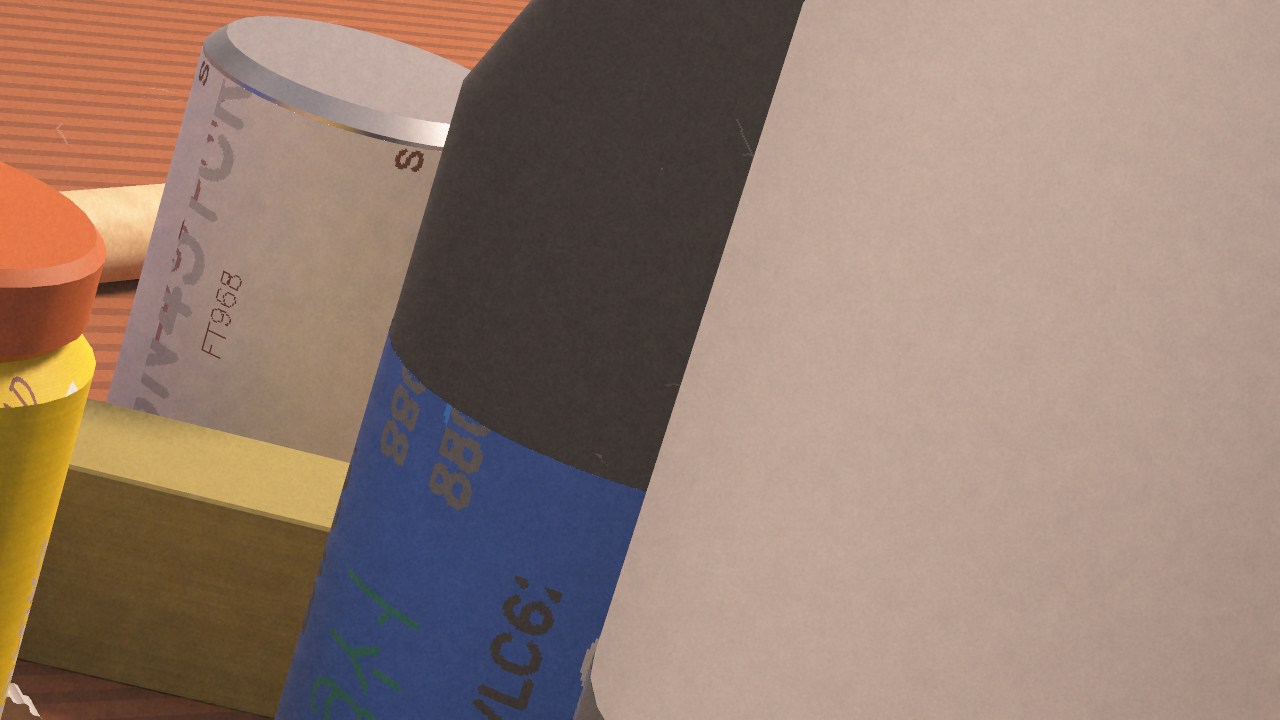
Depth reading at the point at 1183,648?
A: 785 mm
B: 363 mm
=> B
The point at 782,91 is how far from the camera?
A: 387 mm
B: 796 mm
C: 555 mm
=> A
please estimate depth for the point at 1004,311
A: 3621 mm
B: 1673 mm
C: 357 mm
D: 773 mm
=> C
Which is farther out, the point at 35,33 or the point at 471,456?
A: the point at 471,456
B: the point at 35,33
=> B
